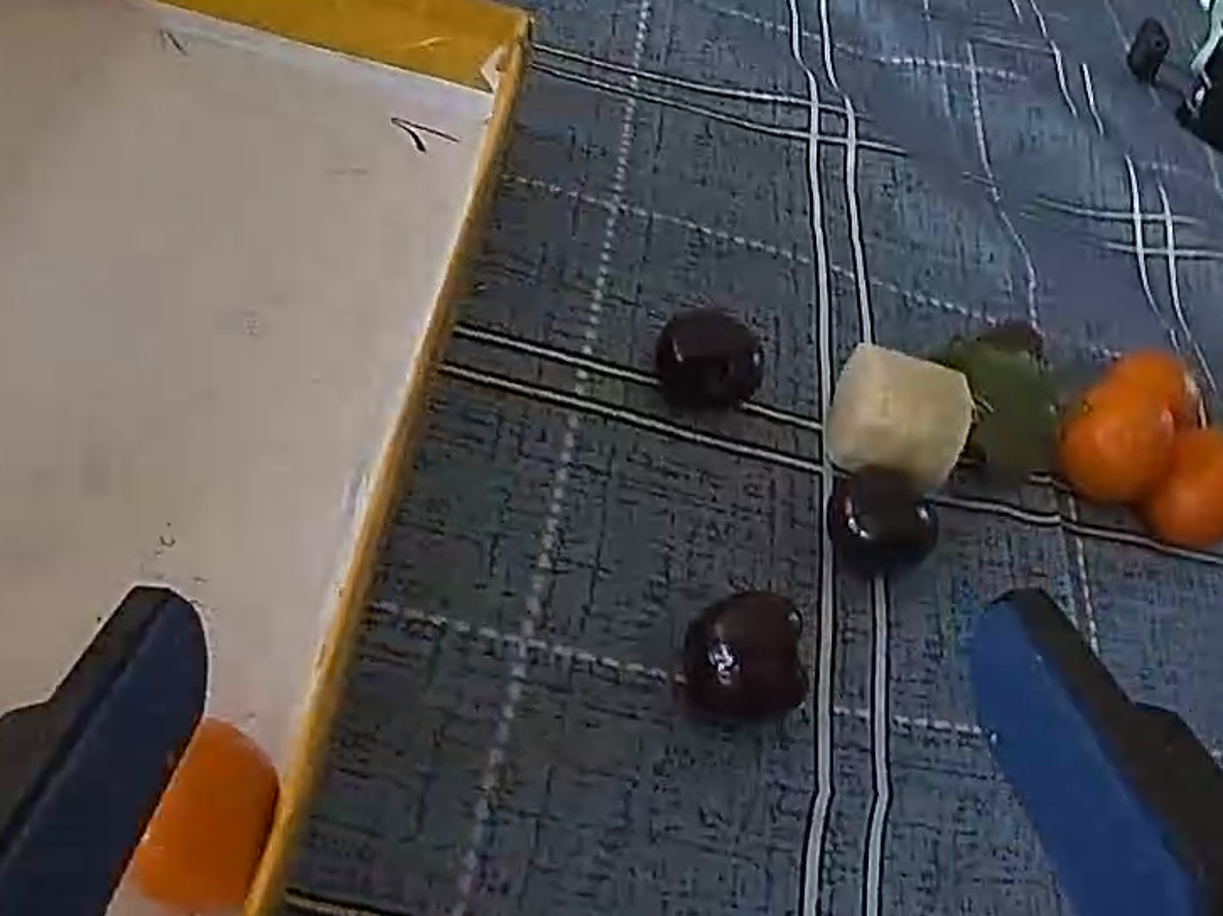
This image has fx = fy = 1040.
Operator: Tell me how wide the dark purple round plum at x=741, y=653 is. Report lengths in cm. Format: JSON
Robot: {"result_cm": 2.5}
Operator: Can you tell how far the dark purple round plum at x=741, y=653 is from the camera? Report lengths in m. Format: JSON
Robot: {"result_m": 0.206}
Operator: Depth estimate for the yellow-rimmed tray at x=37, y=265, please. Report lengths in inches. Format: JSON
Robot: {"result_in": 9.7}
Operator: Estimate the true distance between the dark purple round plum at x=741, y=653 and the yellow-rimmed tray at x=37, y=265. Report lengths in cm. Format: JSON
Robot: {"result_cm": 19.9}
